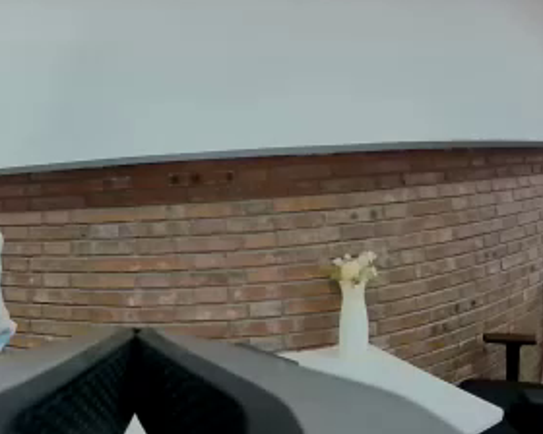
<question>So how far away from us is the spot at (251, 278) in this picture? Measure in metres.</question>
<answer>1.035 metres</answer>
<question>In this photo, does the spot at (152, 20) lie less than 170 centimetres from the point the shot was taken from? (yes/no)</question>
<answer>yes</answer>
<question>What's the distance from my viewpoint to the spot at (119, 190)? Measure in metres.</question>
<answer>0.934 metres</answer>
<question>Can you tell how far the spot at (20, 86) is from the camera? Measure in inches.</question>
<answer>27.7 inches</answer>
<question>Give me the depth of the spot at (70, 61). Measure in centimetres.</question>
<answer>76.5 centimetres</answer>
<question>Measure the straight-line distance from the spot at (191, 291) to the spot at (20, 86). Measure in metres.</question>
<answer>0.976 metres</answer>
